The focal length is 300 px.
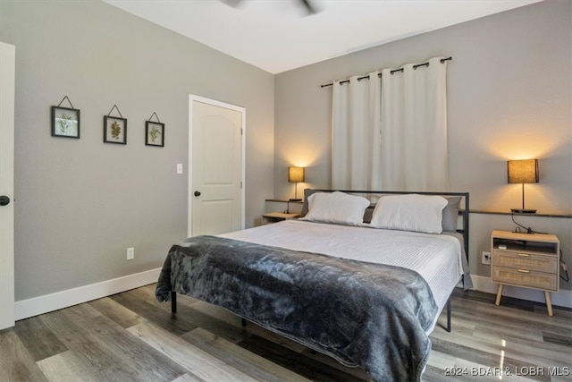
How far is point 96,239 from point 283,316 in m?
2.08

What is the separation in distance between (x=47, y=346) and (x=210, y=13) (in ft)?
10.0

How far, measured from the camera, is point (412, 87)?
3.38 meters

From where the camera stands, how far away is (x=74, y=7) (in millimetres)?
2568

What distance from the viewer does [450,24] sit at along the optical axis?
10.4 ft

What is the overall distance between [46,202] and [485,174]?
4.07 m

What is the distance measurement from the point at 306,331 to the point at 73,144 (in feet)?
8.17

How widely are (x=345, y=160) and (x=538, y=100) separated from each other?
2.00 meters

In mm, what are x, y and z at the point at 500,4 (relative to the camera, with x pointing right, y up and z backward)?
(2014, 1742, -2795)

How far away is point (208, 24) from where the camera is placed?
10.4ft

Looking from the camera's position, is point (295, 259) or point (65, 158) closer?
point (295, 259)

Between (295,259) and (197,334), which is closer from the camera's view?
(295,259)

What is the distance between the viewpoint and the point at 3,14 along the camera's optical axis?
2221 millimetres

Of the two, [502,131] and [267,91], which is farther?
[267,91]

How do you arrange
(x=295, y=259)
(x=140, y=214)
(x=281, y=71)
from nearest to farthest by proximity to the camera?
1. (x=295, y=259)
2. (x=140, y=214)
3. (x=281, y=71)

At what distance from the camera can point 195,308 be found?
99.0 inches

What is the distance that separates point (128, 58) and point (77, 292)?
223 centimetres

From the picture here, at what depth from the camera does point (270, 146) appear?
4.70m

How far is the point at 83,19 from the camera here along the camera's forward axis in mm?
2623

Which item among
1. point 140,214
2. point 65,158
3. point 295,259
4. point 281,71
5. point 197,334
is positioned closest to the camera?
point 295,259

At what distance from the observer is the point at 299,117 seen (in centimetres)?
445

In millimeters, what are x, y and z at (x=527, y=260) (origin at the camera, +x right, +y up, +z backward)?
(1984, -572, -2447)

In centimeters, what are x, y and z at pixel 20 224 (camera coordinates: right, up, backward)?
(-207, -26, -232)
